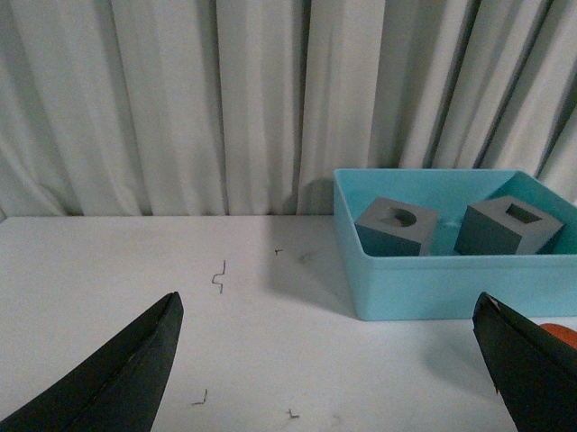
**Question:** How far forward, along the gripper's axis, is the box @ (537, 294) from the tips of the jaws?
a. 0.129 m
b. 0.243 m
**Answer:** b

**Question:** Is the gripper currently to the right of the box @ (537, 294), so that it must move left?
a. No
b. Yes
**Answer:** a

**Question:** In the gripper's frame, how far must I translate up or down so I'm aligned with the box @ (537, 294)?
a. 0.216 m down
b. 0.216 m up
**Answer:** a

